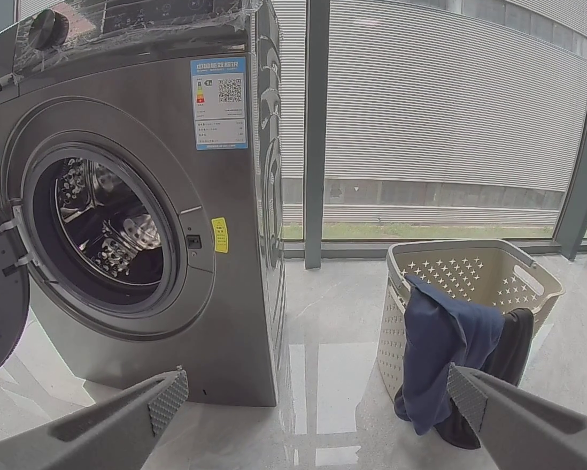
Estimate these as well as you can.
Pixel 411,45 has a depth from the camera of 899 mm.
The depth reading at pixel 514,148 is 1061 mm.
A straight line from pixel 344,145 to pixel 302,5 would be 563 mm long.
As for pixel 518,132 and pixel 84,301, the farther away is pixel 518,132.
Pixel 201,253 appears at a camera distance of 415 mm.
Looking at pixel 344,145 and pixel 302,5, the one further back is pixel 344,145.
